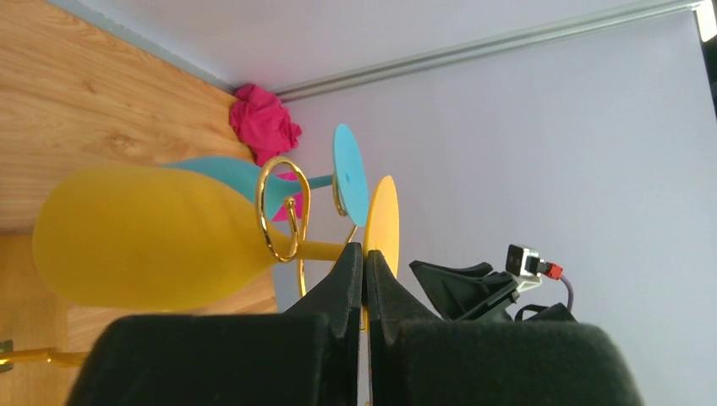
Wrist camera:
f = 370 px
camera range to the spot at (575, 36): 74 centimetres
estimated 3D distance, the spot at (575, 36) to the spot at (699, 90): 25 centimetres
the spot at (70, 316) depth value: 39 centimetres
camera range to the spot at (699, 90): 69 centimetres
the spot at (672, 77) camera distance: 70 centimetres
